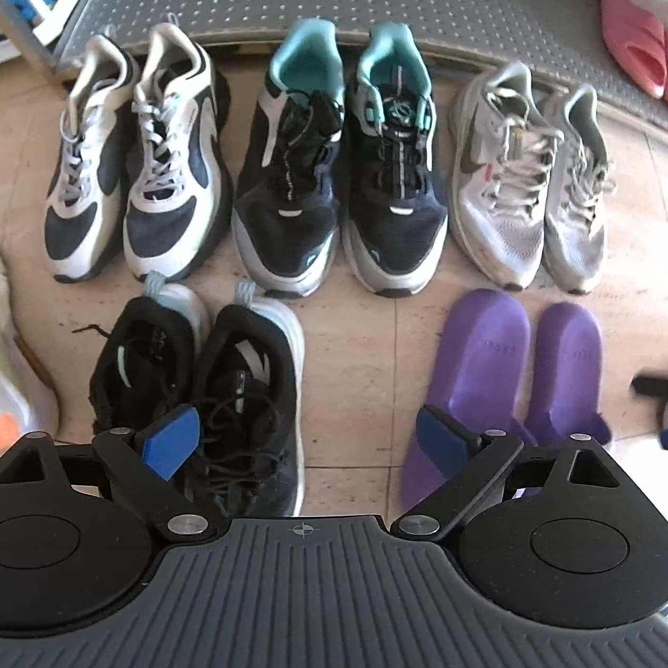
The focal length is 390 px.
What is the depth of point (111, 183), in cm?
31.7
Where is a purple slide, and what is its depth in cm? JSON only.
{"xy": [484, 345], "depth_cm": 33.3}
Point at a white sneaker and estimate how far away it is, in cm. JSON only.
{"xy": [504, 155], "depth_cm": 30.6}
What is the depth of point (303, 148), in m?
0.29
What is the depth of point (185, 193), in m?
0.31
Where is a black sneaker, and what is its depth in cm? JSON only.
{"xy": [245, 468], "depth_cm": 27.2}
